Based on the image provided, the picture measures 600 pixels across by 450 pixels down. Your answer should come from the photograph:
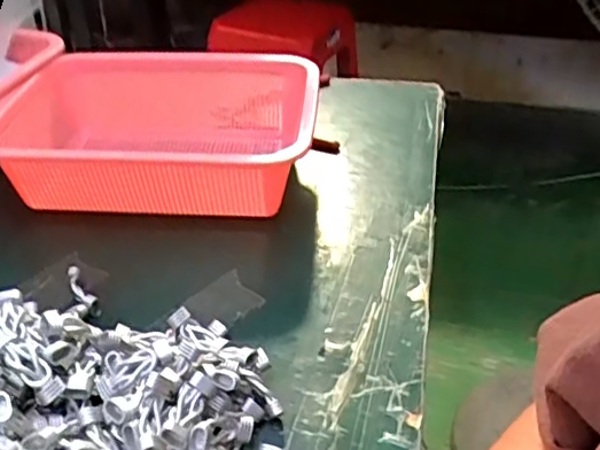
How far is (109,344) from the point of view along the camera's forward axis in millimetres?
393

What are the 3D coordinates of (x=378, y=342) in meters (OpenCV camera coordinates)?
(0.051, 0.077, 0.444)

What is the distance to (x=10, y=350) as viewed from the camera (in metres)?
0.35

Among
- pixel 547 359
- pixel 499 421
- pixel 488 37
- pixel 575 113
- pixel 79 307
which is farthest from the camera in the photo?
pixel 575 113

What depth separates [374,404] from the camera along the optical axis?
0.40 meters

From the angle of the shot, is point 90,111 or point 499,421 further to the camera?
point 499,421

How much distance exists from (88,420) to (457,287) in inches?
50.85

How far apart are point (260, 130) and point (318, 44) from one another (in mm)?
1044

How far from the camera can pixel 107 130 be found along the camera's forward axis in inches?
24.97

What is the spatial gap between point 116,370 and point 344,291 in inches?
6.99

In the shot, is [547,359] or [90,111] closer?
[547,359]

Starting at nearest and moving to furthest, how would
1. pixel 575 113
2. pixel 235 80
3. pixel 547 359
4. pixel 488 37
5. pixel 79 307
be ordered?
pixel 547 359, pixel 79 307, pixel 235 80, pixel 488 37, pixel 575 113

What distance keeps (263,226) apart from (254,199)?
40 mm

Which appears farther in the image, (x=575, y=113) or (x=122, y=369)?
(x=575, y=113)

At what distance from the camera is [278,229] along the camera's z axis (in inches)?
21.86

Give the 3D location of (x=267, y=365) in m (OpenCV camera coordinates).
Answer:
(-0.019, 0.085, 0.408)

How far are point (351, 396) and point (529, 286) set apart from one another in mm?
1277

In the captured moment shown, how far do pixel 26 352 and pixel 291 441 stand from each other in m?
0.15

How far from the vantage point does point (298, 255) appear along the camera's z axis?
0.53m

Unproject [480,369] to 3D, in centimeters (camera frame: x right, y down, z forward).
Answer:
(37.5, 30.0, 141.0)

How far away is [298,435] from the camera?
0.38 m

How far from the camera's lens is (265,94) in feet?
2.10

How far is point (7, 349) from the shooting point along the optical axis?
35.2 cm
